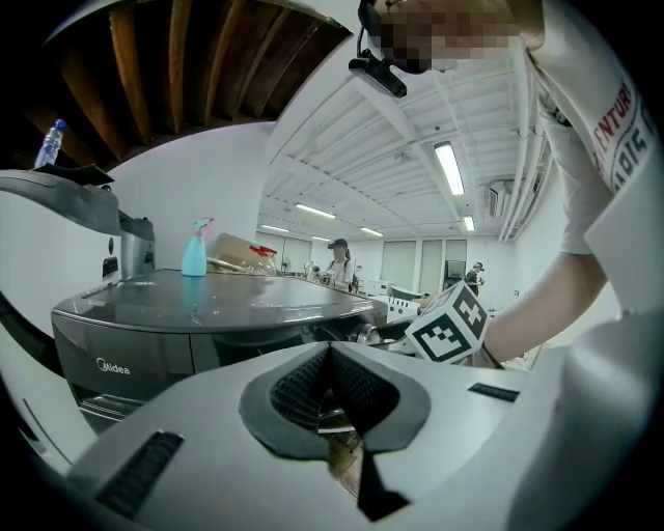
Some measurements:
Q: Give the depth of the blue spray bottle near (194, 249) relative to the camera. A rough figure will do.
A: approx. 41 centimeters
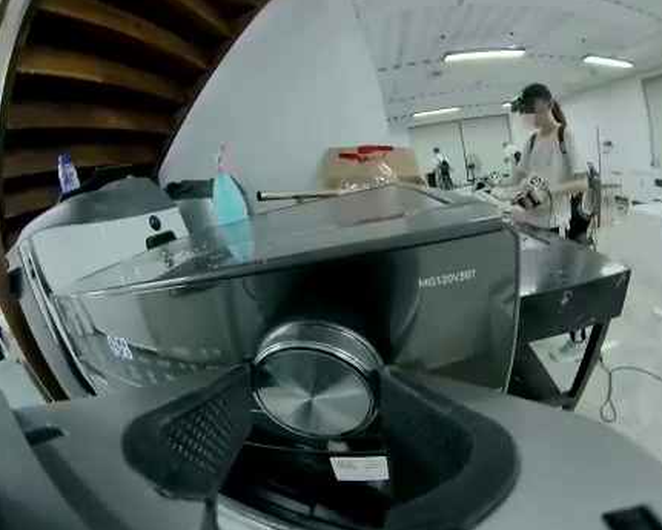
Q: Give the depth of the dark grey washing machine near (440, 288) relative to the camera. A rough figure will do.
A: approx. 10 centimeters
